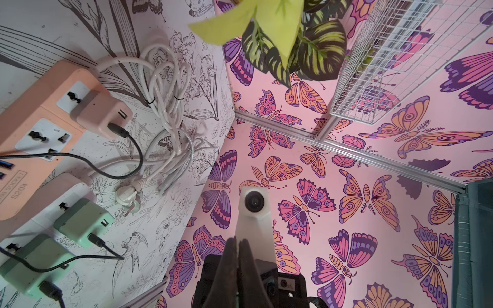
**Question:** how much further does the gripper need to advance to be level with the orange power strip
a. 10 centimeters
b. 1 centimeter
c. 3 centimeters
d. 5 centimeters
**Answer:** a. 10 centimeters

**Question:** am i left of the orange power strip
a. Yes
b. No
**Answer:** b. No

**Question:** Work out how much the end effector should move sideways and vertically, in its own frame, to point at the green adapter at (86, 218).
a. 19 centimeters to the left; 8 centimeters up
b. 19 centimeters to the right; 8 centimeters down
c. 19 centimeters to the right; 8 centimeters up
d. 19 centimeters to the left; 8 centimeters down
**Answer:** d. 19 centimeters to the left; 8 centimeters down

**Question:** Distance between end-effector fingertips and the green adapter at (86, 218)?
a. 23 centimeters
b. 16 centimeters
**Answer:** a. 23 centimeters

